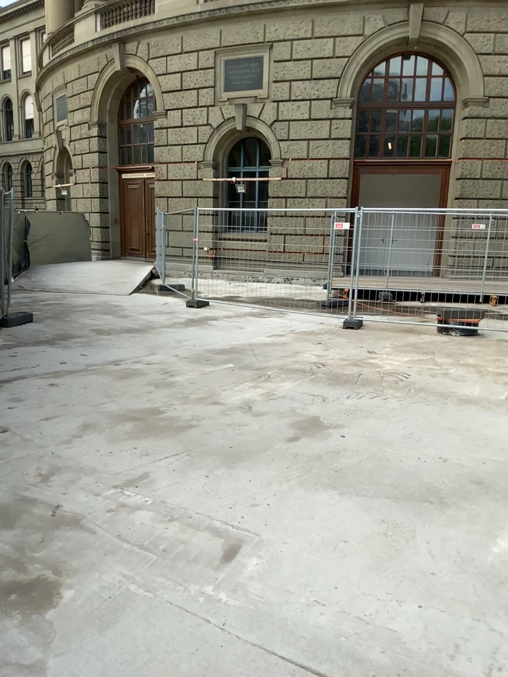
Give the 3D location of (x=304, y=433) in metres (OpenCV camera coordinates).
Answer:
(0.36, 0.72, 4.14)

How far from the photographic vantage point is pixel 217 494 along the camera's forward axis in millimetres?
3100

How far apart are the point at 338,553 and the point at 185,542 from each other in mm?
708

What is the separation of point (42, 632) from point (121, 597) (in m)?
0.31

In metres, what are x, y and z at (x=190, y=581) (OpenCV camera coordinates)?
(-0.26, 1.00, 2.30)

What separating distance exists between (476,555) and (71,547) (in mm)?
1859

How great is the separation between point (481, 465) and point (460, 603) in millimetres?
1597

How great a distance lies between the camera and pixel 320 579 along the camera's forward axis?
2363 millimetres

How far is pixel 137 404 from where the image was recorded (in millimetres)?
4672

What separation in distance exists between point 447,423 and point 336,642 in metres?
2.83

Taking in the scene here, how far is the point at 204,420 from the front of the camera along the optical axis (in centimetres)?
435

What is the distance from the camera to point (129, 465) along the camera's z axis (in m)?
3.45

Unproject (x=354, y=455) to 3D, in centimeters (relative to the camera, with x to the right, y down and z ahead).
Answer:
(67, 80, 377)

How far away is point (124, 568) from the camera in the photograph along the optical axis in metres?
2.38

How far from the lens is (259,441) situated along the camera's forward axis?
13.0 feet

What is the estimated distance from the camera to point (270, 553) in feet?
8.33

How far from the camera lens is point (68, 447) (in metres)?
3.72
